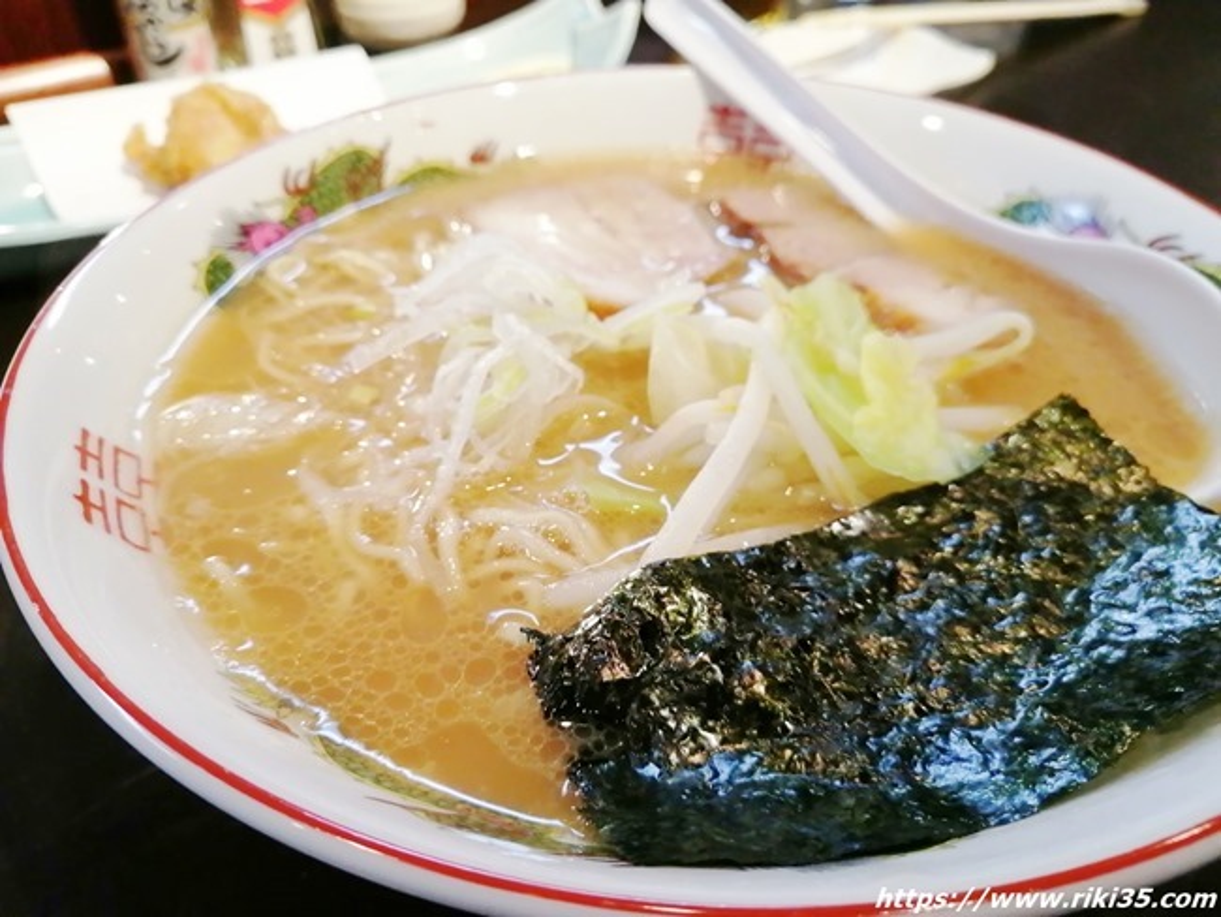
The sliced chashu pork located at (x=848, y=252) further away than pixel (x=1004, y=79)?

no

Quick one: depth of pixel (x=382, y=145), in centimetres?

about 37.6 cm

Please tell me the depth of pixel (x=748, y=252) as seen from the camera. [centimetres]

about 37.2 cm

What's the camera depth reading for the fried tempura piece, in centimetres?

about 39.9 cm

